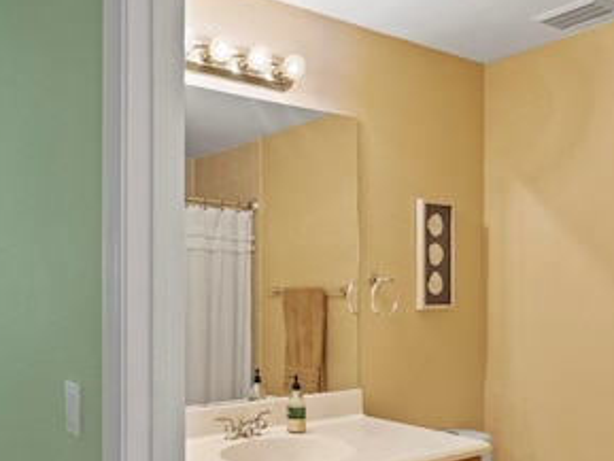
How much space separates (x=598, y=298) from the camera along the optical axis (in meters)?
2.87

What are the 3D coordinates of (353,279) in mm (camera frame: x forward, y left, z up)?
(2704, -173, -202)

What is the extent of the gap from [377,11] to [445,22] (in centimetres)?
31

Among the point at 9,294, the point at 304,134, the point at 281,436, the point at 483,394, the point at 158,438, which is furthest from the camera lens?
the point at 483,394

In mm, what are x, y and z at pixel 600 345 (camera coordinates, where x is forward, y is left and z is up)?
(2854, -1150, -473)

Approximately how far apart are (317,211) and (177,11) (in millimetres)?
1478

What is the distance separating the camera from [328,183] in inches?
106

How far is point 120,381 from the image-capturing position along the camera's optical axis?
115cm

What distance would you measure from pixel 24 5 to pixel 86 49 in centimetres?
48

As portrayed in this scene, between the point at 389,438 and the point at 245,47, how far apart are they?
145 cm

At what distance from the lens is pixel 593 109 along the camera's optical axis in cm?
294

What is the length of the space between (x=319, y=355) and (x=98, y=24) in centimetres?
165

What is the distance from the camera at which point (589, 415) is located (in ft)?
9.40

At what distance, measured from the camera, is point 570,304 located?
2.94 meters

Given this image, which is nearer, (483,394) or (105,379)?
(105,379)

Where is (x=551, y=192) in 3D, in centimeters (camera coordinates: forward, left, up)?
(303, -100, 15)

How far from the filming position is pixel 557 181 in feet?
9.89

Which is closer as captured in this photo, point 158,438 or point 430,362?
point 158,438

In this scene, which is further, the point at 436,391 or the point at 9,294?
the point at 436,391

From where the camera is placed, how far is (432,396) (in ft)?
9.64

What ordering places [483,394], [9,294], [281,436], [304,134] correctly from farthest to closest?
[483,394] → [304,134] → [281,436] → [9,294]

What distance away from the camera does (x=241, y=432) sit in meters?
2.19

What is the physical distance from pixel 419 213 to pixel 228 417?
122 cm
